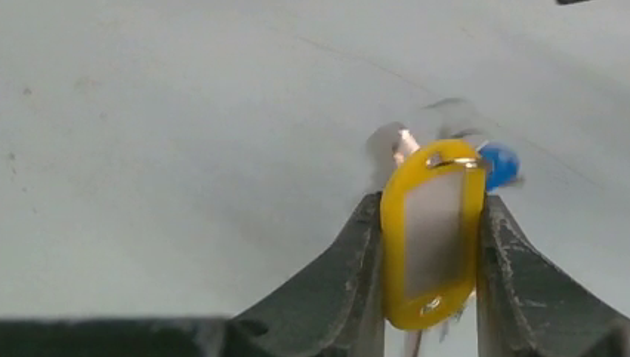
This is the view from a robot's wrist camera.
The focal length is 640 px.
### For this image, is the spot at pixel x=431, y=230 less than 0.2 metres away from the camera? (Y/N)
Y.

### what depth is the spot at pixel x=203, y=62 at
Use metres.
0.458

